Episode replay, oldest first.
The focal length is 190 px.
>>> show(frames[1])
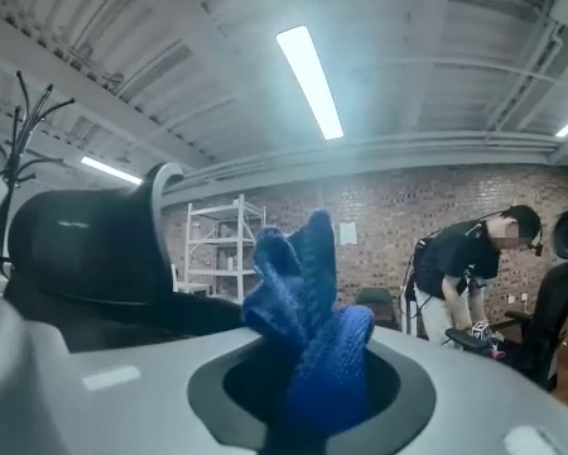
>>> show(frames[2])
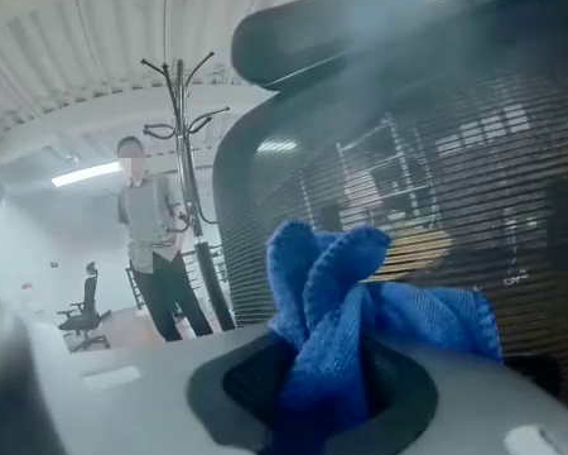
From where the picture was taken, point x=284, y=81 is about 0.17 metres away.
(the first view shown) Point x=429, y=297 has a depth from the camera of 0.93 metres.
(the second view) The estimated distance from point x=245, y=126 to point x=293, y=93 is 0.07 metres.
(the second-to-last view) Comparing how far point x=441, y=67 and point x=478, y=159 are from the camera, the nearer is point x=441, y=67.
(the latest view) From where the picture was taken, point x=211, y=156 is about 4.23 metres away.
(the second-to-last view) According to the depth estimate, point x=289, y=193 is 2.86 metres from the camera.
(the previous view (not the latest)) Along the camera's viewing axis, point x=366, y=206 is 2.37 metres out.
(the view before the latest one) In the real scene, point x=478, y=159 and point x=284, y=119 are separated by 2.83 metres, point to point.
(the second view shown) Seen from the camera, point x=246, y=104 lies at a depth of 2.38 metres.
